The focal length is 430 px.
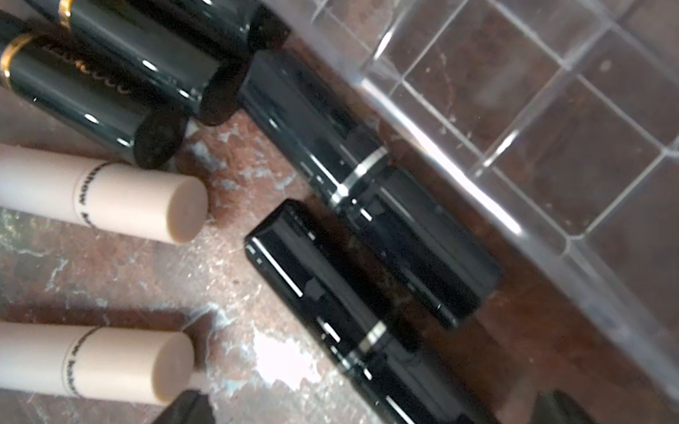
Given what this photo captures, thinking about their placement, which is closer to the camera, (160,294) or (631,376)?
(631,376)

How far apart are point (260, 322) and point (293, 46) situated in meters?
0.076

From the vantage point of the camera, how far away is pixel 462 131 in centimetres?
10.7

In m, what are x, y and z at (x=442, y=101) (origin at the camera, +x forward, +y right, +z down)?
(0.107, 0.026, -0.027)

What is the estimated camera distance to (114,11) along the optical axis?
0.380 ft

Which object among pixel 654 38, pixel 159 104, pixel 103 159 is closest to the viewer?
pixel 654 38

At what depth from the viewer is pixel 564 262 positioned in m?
0.105

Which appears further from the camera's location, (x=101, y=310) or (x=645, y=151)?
(x=101, y=310)

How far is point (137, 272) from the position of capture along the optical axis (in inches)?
5.80

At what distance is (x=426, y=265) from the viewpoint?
0.098m

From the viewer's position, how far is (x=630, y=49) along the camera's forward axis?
0.092m

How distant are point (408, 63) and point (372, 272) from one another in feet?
0.175

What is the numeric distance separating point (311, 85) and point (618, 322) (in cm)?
9.2

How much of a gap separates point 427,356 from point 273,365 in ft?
0.166

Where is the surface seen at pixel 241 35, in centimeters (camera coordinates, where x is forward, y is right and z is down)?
(10.6, -2.4, -4.1)

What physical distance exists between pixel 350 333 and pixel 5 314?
0.453ft

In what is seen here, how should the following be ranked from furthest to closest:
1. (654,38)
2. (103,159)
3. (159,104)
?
1. (103,159)
2. (159,104)
3. (654,38)

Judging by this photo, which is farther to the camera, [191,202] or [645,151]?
[191,202]

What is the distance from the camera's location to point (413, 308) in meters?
0.119

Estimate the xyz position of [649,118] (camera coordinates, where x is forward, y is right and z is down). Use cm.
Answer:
(9.3, 7.2, -2.0)

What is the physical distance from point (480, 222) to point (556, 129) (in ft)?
0.093

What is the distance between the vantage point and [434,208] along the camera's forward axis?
0.099m

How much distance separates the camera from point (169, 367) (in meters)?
0.133
